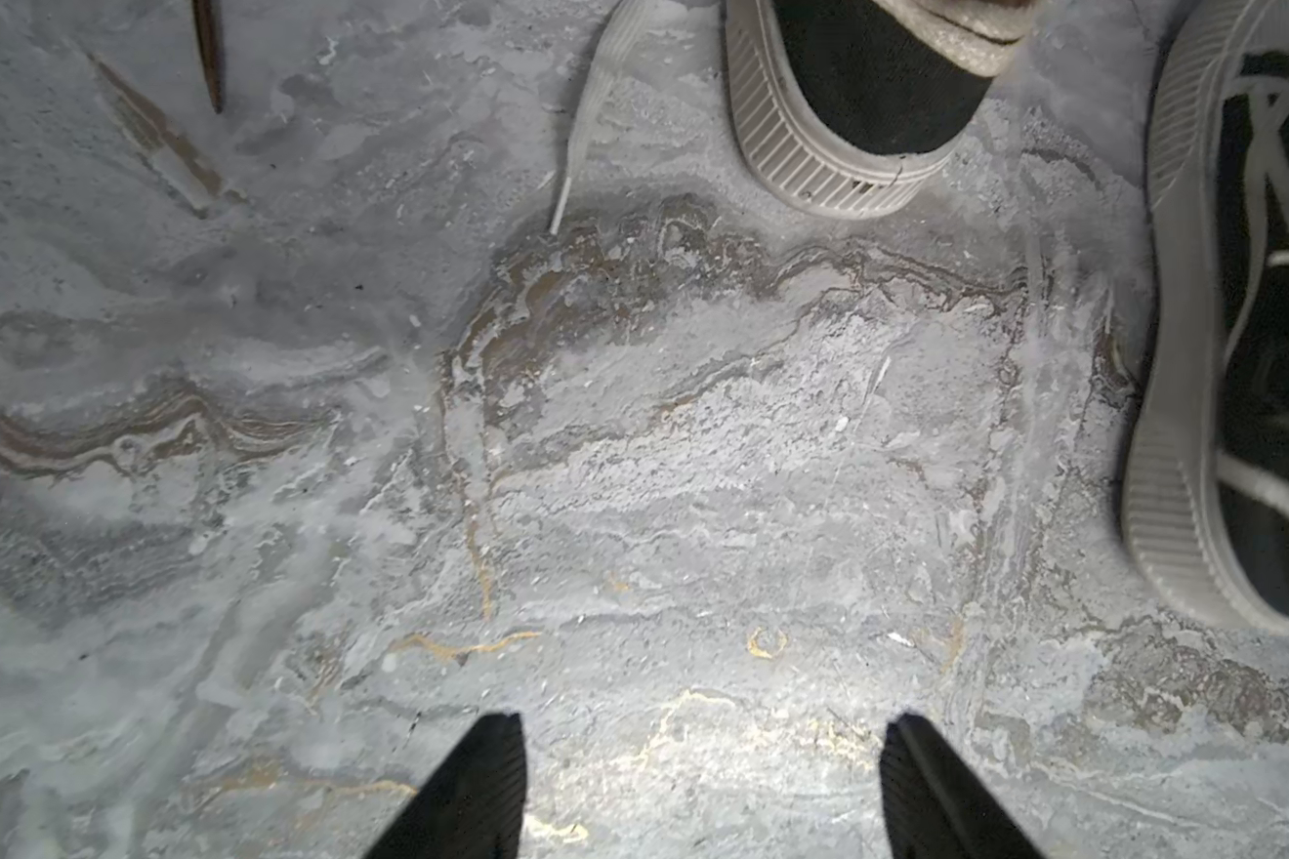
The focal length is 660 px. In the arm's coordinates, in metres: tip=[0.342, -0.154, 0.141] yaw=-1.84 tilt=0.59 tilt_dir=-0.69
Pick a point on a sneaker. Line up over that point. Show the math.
Sneaker: pixel (861, 82)
Spot straight below the gripper: (605, 573)
Error right in the image ≈ 0.064 m
Error up in the image ≈ 0.137 m
Image right, in the arm's axes = (cos(yaw), sin(yaw)) = (cos(-1.84), sin(-1.84)) = (-0.266, -0.964)
Image up, in the arm's axes = (-sin(yaw), cos(yaw)) = (0.964, -0.266)
Move = error right × image right + error up × image up = 0.064 × (-0.266, -0.964) + 0.137 × (0.964, -0.266) = (0.115, -0.098) m
Target = tip + move = (0.342, -0.154) + (0.115, -0.098) = (0.457, -0.252) m
Length of the move = √(0.115² + (-0.098)²) = 0.151 m
Lined up before the move (within 0.02 m)? 0.151 ≥ 0.02, so no
